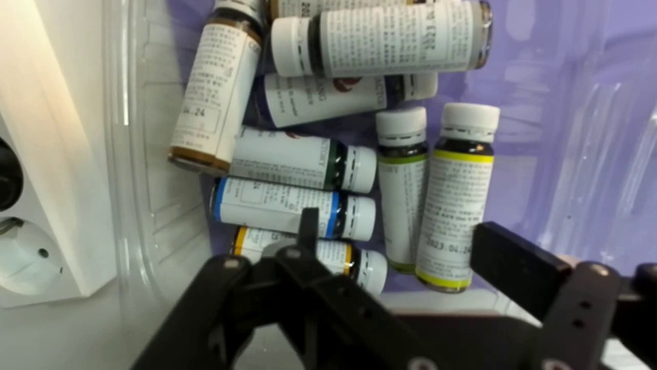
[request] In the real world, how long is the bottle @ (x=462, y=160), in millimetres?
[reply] ~81 mm.
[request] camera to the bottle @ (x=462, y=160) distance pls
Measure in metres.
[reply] ~0.151 m.
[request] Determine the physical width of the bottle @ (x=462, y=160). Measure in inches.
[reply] ~0.9 in.
